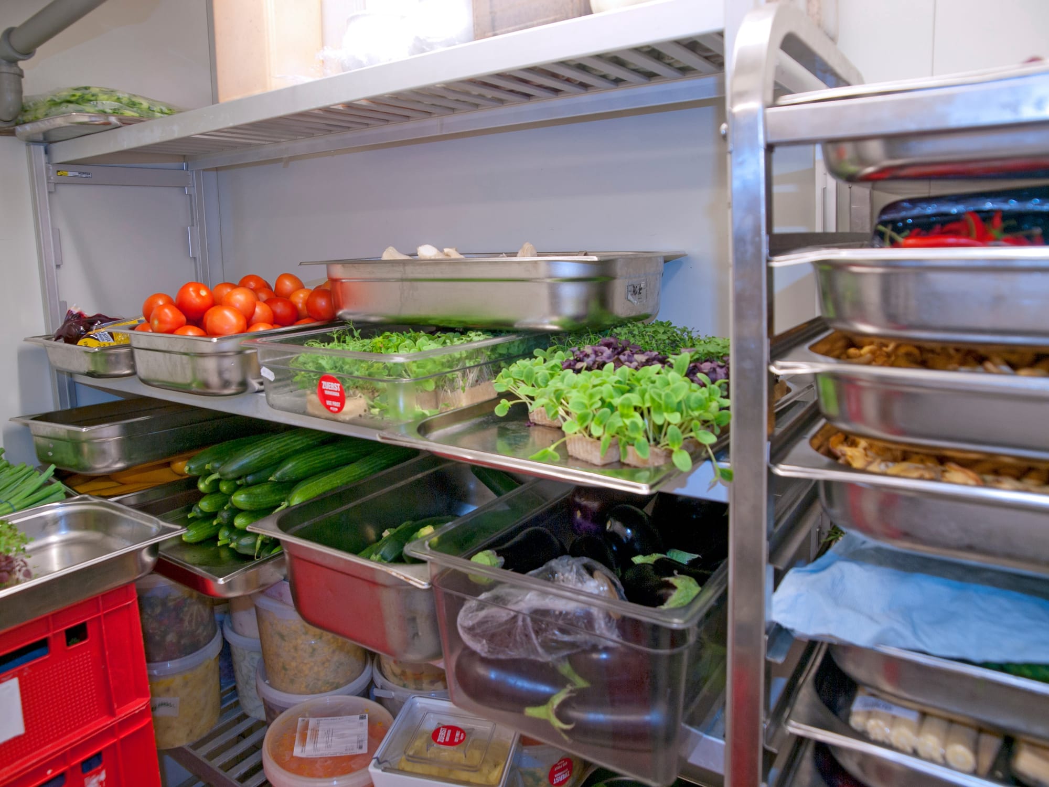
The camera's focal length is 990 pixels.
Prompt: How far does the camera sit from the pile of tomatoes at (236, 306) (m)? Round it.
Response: About 1.71m

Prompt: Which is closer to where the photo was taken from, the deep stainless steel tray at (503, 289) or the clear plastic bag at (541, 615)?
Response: The clear plastic bag

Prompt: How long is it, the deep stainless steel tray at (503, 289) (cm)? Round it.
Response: About 46cm

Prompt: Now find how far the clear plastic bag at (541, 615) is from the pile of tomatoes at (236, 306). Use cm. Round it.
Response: About 87cm

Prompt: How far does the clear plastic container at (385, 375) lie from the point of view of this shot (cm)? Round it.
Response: About 131cm

